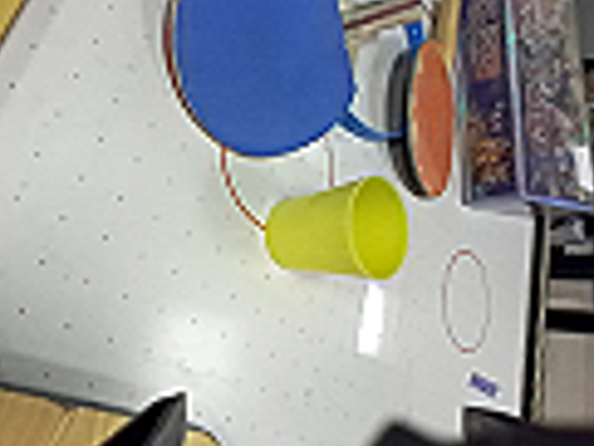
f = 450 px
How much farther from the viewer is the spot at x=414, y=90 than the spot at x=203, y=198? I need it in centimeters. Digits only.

15.9

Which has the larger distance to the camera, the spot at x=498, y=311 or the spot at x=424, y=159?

spot at x=498, y=311

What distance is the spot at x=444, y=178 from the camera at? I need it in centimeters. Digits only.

52.5

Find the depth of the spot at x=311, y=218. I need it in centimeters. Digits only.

31.0

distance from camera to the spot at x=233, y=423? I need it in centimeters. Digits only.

30.6

